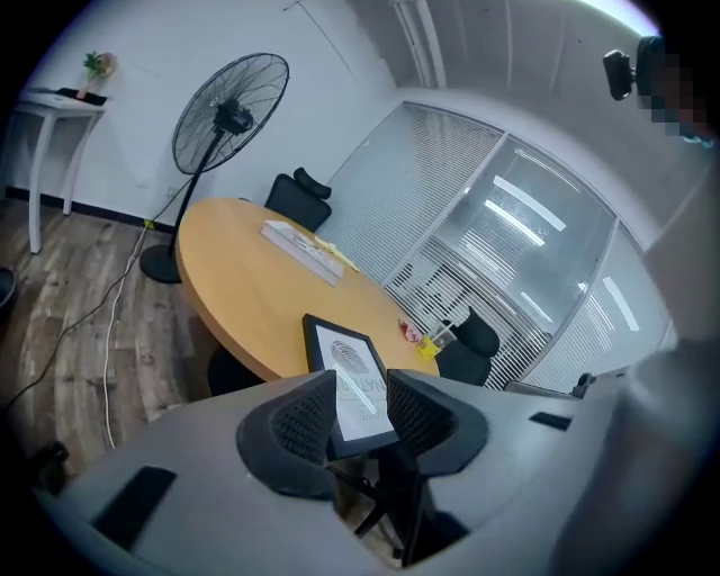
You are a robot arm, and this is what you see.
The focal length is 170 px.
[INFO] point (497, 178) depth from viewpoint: 875 mm
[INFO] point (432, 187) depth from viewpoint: 1052 mm
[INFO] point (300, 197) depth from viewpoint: 1197 mm
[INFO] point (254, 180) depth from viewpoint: 1120 mm
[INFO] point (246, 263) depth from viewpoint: 273 mm
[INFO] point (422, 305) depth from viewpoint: 1058 mm
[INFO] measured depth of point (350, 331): 322 mm
